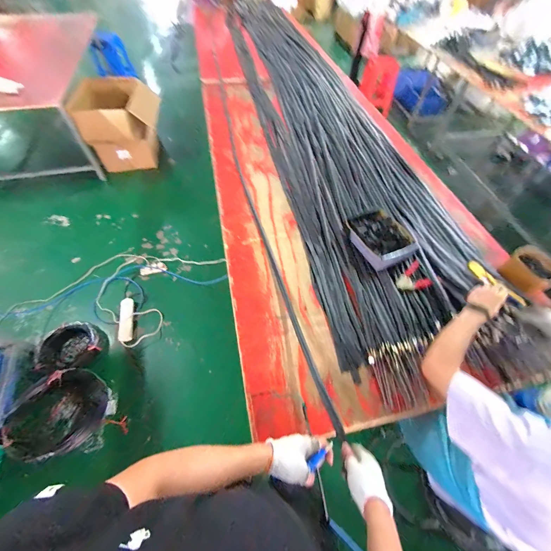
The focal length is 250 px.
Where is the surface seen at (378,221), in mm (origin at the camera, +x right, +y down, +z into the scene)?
(436, -229, 1066)

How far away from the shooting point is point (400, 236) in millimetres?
1023

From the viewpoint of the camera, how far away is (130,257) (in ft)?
6.214

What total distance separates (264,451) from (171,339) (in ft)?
4.197

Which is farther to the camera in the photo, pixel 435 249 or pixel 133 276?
pixel 133 276

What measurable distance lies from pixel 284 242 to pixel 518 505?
0.968m

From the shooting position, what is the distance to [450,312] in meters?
0.866

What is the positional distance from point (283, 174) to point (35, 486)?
1882 mm

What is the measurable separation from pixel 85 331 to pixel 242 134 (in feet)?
5.137

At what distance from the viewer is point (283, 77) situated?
197.1 centimetres

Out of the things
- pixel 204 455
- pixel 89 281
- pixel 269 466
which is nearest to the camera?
pixel 204 455

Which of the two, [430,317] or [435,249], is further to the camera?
[435,249]

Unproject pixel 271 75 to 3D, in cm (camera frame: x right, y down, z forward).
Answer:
(-2.9, -157.5, 199.0)

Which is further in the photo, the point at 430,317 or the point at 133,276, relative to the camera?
the point at 133,276

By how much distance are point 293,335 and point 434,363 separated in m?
0.415

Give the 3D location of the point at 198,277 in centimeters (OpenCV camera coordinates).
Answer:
(-58.7, 1.7, 192.1)

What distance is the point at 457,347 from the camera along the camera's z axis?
0.690 meters

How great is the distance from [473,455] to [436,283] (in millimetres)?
549

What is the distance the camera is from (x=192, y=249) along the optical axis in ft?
6.967

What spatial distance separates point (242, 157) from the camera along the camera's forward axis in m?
1.443

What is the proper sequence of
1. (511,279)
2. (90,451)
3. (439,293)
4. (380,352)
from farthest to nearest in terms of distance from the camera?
(90,451), (511,279), (439,293), (380,352)

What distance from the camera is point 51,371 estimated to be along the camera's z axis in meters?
1.420

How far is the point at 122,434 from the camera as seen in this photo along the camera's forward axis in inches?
50.71
